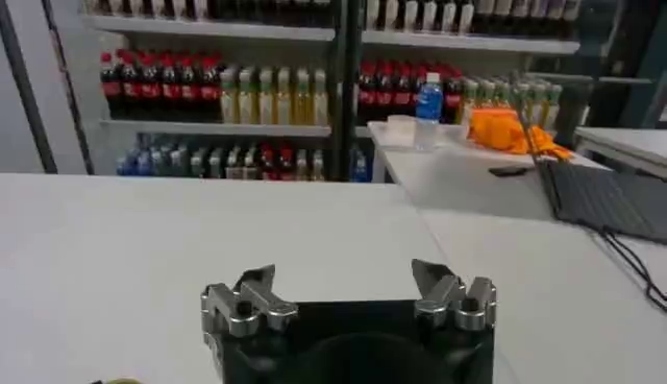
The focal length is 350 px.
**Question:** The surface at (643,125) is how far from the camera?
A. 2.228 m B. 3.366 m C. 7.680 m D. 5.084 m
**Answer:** A

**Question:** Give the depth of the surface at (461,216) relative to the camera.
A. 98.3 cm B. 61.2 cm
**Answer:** B

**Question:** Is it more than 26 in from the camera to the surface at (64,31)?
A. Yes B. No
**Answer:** A

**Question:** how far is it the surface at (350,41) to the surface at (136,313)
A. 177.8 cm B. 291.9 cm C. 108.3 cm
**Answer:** C

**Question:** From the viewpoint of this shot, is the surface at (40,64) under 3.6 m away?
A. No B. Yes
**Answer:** B

